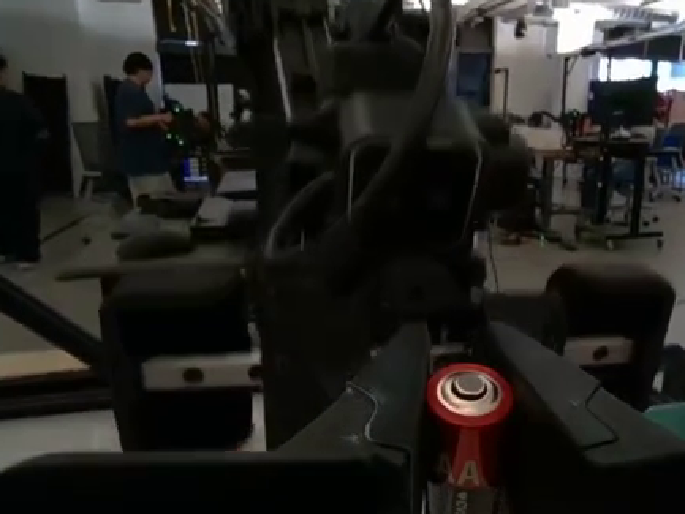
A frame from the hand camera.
* **Euclidean distance the surface at (306, 362) to the red-topped black battery at (461, 443) (cm):** 8.8
* **less depth (the red-topped black battery at (461, 443) vs the surface at (306, 362)):** red-topped black battery at (461, 443)
* **farther of the surface at (421, 481) and the surface at (507, 94):** surface at (507, 94)
* **range offset the surface at (606, 111) behind the surface at (446, 320) (cm):** 386.2
* **greater camera distance (the surface at (533, 423), the surface at (78, 54)):** surface at (78, 54)
